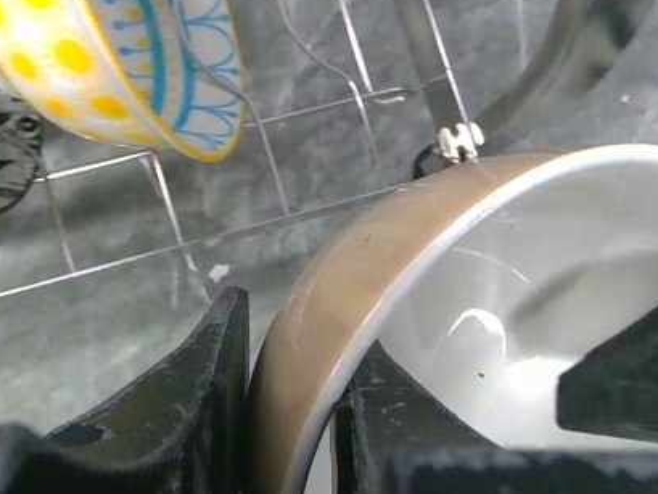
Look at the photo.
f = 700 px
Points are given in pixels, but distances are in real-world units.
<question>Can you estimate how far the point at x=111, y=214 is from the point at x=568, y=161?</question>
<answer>22.0cm</answer>
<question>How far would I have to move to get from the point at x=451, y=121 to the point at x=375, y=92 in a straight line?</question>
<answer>3.6cm</answer>
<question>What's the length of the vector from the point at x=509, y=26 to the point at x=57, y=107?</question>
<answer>21.5cm</answer>
